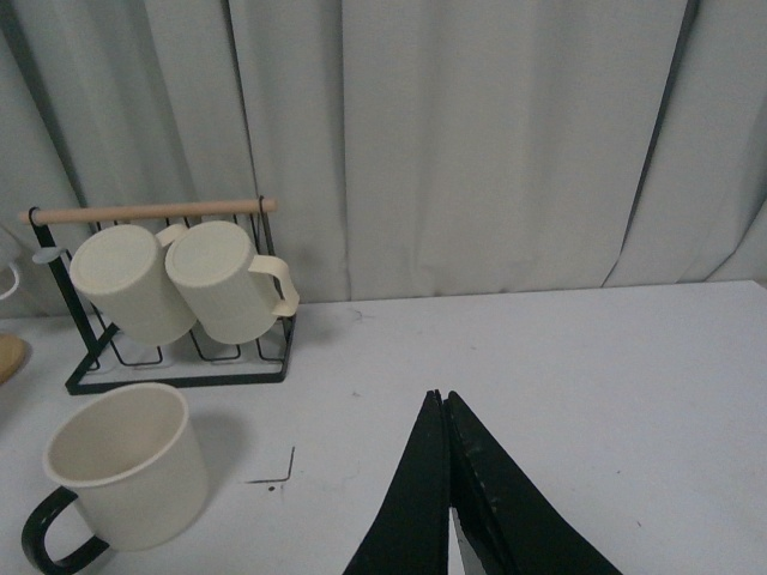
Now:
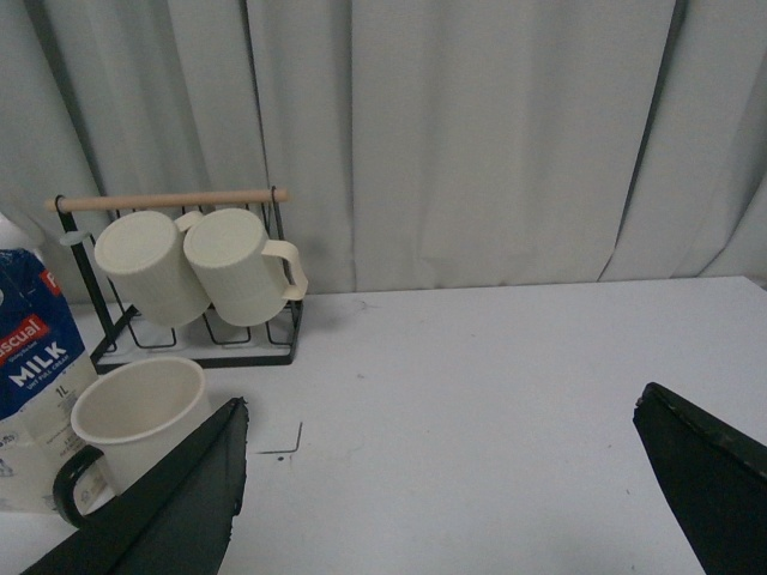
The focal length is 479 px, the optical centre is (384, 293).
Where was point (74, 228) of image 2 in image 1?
[51, 242]
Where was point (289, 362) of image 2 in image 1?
[281, 379]
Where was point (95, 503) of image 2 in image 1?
[71, 544]
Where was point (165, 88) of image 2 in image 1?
[145, 91]
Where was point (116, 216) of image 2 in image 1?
[97, 228]
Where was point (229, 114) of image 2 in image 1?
[213, 119]
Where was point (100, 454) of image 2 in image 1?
[74, 497]
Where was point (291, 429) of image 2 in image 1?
[283, 455]
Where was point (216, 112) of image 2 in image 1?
[199, 116]
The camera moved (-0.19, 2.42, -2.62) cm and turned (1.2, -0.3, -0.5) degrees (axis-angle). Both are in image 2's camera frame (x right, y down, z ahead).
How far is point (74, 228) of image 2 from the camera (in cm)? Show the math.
In image 1: (51, 242)
Lens distortion: small
Corrected for the turn = (51, 242) rotated by (-1.2, 0.3, 0.5) degrees = (56, 249)
Disparity in y = 249 - 228 = 21 px
Pixels from centre = 249 - 293 = -44 px
Depth = (focal length × move down - pixels from centre × move ahead) / disparity = (479 × 2.42 - (-44) × (-2.62)) / 21 = (1159.18 - 115.28) / 21 = 1043.9 / 21 = 49.7 cm
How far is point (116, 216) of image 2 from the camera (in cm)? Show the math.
In image 1: (97, 228)
Lens distortion: small
Corrected for the turn = (97, 228) rotated by (-1.2, 0.3, 0.5) degrees = (102, 236)
Disparity in y = 236 - 216 = 20 px
Pixels from centre = 236 - 293 = -57 px
Depth = (focal length × move down - pixels from centre × move ahead) / disparity = (479 × 2.42 - (-57) × (-2.62)) / 20 = (1159.18 - 149.34) / 20 = 1009.84 / 20 = 50.5 cm
